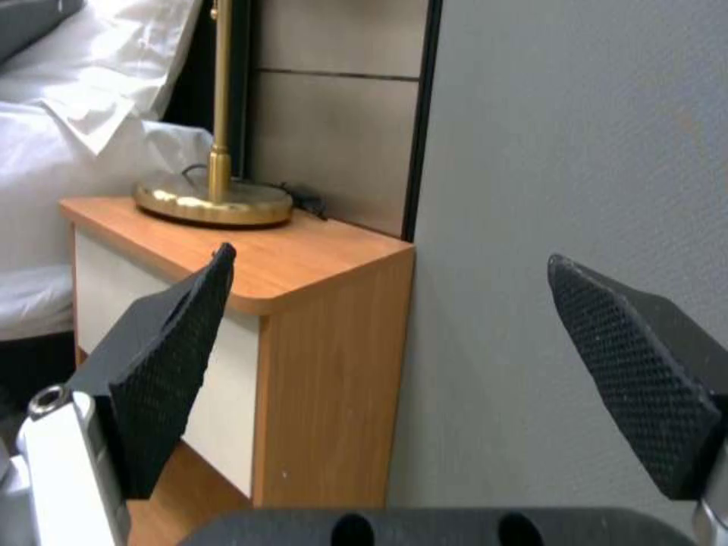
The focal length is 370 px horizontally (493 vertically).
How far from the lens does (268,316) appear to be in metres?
0.289

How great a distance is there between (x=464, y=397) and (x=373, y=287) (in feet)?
0.608

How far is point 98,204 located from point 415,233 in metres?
0.417

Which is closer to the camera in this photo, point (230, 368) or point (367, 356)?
point (230, 368)

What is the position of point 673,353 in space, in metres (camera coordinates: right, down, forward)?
(0.063, 0.013, 0.075)

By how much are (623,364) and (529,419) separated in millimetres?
413

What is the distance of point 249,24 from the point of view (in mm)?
665

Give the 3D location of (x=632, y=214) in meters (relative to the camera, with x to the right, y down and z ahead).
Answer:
(0.278, -0.045, 0.383)

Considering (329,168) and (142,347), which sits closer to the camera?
(142,347)

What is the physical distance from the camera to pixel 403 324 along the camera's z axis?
1.709 ft

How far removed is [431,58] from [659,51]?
0.799 ft

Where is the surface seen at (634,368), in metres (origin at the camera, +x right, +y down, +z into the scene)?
(0.062, 0.017, 0.085)

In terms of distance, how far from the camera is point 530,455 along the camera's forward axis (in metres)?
0.459

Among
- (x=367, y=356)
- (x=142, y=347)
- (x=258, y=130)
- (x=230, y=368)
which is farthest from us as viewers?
(x=258, y=130)

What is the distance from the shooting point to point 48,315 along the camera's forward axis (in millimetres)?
485

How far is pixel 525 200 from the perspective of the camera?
43.9cm

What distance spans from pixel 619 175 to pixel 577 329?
0.358m

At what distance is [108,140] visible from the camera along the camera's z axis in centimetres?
49.8

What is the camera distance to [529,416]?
0.456 metres

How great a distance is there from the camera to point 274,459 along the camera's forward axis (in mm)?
321

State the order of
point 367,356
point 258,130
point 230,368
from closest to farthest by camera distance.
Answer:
point 230,368
point 367,356
point 258,130

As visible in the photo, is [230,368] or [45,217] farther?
[45,217]

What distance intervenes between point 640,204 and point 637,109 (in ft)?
0.237
